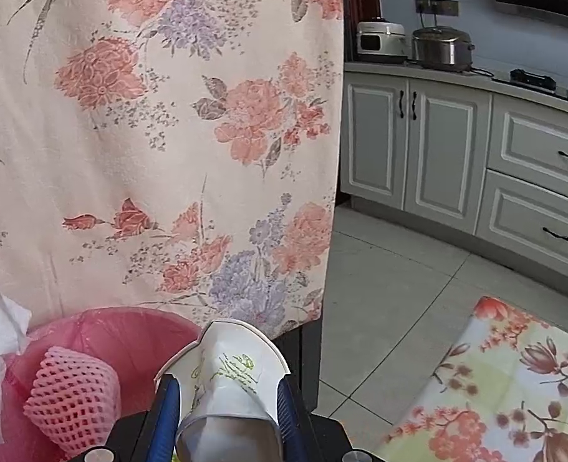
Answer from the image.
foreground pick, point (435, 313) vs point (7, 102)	point (7, 102)
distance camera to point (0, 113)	26.0 cm
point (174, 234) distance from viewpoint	41.2 cm
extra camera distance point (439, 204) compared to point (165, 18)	134.6 cm
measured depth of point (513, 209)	143.0 cm
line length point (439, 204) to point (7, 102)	171.9 cm
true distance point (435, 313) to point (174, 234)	117.3 cm
